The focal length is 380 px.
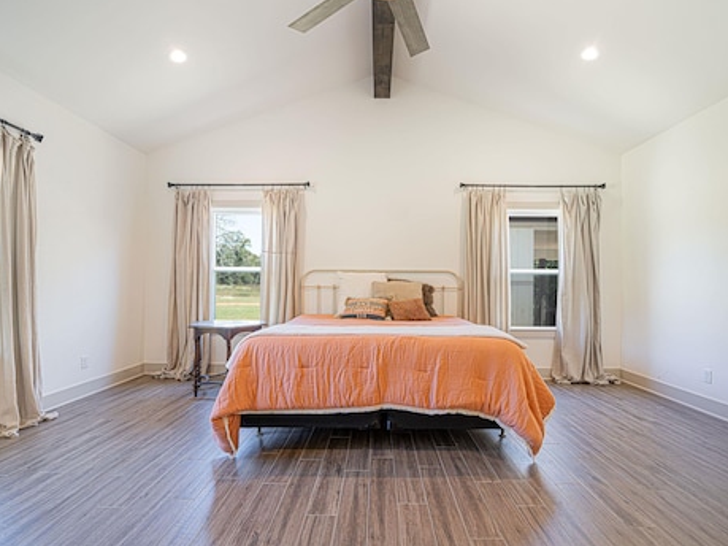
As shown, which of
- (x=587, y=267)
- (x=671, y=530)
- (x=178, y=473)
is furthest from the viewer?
(x=587, y=267)

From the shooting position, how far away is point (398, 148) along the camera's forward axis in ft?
14.8

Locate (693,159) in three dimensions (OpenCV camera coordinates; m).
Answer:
(2.98, -1.02, 3.33)

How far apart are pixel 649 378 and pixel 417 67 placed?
4.09 metres

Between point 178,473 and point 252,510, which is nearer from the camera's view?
point 252,510

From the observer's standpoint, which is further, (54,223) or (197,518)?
(54,223)

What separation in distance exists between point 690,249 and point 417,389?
2.96 metres

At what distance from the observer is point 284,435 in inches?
108

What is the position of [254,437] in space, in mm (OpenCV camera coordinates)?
(-772, 1176, 2726)

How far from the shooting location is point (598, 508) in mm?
1764

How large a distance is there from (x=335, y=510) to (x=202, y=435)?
4.53 ft

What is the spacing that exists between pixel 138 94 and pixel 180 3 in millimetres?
1116

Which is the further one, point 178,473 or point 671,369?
point 671,369

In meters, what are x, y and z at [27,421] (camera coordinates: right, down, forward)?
(-2.46, 1.10, 2.88)

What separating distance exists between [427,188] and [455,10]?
1771mm

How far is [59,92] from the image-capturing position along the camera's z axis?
3.28 meters

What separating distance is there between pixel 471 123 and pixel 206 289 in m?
3.65

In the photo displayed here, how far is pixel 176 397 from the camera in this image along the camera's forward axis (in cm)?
364

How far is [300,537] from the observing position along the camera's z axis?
158cm

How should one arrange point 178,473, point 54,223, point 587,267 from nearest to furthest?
point 178,473 < point 54,223 < point 587,267

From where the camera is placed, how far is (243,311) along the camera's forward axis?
15.2 ft

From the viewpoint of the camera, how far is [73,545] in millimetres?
1556

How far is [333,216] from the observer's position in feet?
14.7
